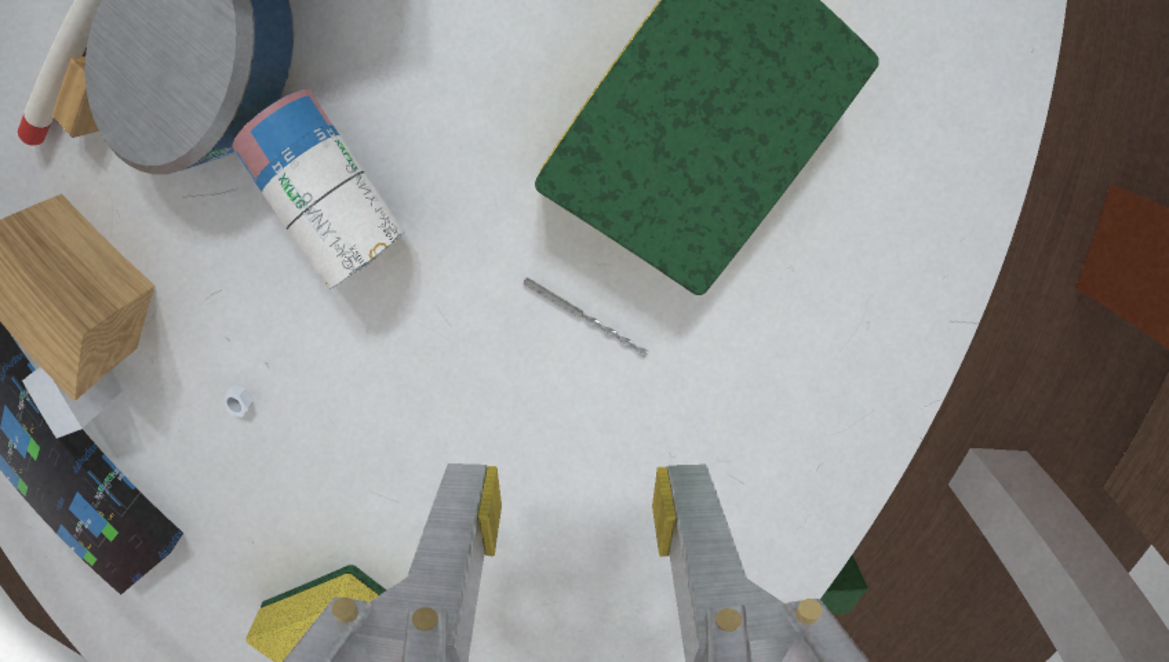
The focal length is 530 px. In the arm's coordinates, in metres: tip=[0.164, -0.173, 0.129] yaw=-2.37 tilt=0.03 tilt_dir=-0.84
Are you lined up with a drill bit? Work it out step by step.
Drill bit: at (581, 313)
Going straight down, the gripper lands at: (577, 321)
Gap right in the image ≈ 0.001 m
Gap up in the image ≈ 0.004 m
Image right, in the arm's axes = (cos(yaw), sin(yaw)) = (cos(-2.37), sin(-2.37)) = (-0.717, -0.697)
Image up, in the arm's axes = (-sin(yaw), cos(yaw)) = (0.697, -0.717)
Move = gap right × image right + gap up × image up = 0.001 × (-0.717, -0.697) + 0.004 × (0.697, -0.717) = (0.002, -0.004) m
Goal = tip + move = (0.164, -0.173) + (0.002, -0.004) = (0.166, -0.177) m
Distance to move = √(0.002² + (-0.004)²) = 0.004 m
Lined up (within 0.02 m)? 0.004 < 0.02, so yes
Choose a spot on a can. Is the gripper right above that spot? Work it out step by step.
Can: at (184, 76)
Going straight down, the gripper lands at: (577, 321)
Gap right in the image ≈ -0.127 m
Gap up in the image ≈ 0.104 m
Image right, in the arm's axes = (cos(yaw), sin(yaw)) = (cos(-2.37), sin(-2.37)) = (-0.717, -0.697)
Image up, in the arm's axes = (-sin(yaw), cos(yaw)) = (0.697, -0.717)
Move = gap right × image right + gap up × image up = -0.127 × (-0.717, -0.697) + 0.104 × (0.697, -0.717) = (0.164, 0.014) m
Goal = tip + move = (0.164, -0.173) + (0.164, 0.014) = (0.328, -0.159) m
Distance to move = √(0.164² + 0.014²) = 0.165 m
Lined up (within 0.02 m)? 0.165 ≥ 0.02, so no
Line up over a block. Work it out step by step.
Block: at (69, 294)
Going straight down, the gripper lands at: (577, 321)
Gap right in the image ≈ -0.213 m
Gap up in the image ≈ 0.032 m
Image right, in the arm's axes = (cos(yaw), sin(yaw)) = (cos(-2.37), sin(-2.37)) = (-0.717, -0.697)
Image up, in the arm's axes = (-sin(yaw), cos(yaw)) = (0.697, -0.717)
Move = gap right × image right + gap up × image up = -0.213 × (-0.717, -0.697) + 0.032 × (0.697, -0.717) = (0.175, 0.126) m
Goal = tip + move = (0.164, -0.173) + (0.175, 0.126) = (0.339, -0.047) m
Distance to move = √(0.175² + 0.126²) = 0.216 m
Lined up already (within 0.02 m)? 0.216 ≥ 0.02, so no
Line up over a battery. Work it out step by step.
Battery: at (316, 186)
Going straight down, the gripper lands at: (577, 321)
Gap right in the image ≈ -0.081 m
Gap up in the image ≈ 0.060 m
Image right, in the arm's axes = (cos(yaw), sin(yaw)) = (cos(-2.37), sin(-2.37)) = (-0.717, -0.697)
Image up, in the arm's axes = (-sin(yaw), cos(yaw)) = (0.697, -0.717)
Move = gap right × image right + gap up × image up = -0.081 × (-0.717, -0.697) + 0.060 × (0.697, -0.717) = (0.100, 0.013) m
Goal = tip + move = (0.164, -0.173) + (0.100, 0.013) = (0.264, -0.160) m
Distance to move = √(0.100² + 0.013²) = 0.101 m
Lined up already (within 0.02 m)? 0.101 ≥ 0.02, so no
